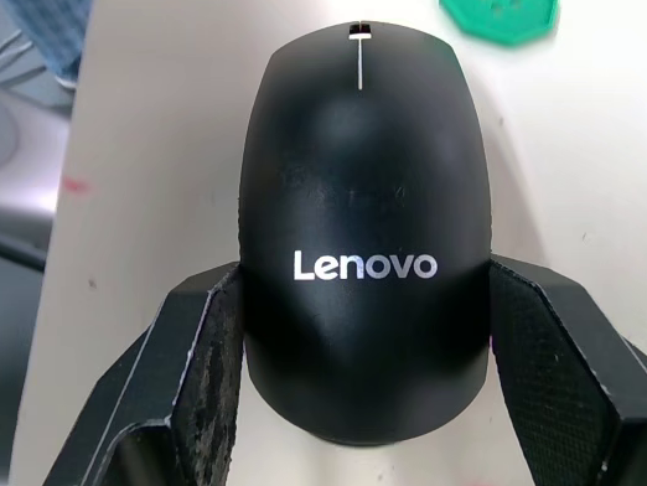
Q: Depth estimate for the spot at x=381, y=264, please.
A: 3.4 in
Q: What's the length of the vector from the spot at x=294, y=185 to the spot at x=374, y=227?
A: 0.7 in
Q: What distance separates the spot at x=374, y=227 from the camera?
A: 3.5 in
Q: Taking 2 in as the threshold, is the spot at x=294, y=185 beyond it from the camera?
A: Yes
